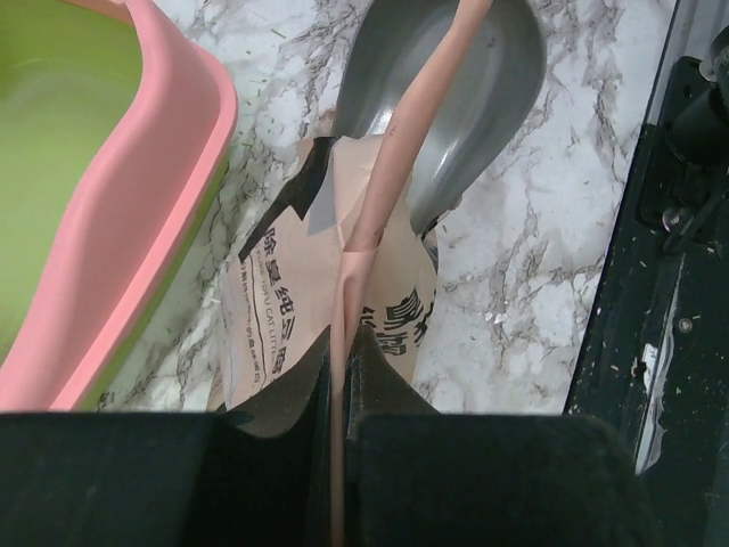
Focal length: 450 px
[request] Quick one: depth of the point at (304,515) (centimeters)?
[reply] I'd say 6.4 cm.
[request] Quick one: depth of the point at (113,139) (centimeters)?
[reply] I'd say 26.4 cm.
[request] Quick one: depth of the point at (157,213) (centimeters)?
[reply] I'd say 30.5 cm.
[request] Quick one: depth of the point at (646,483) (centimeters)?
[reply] I'd say 35.3 cm.
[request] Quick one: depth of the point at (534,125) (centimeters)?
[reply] I'd say 44.1 cm.
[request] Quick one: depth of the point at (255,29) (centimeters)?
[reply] I'd say 46.2 cm.
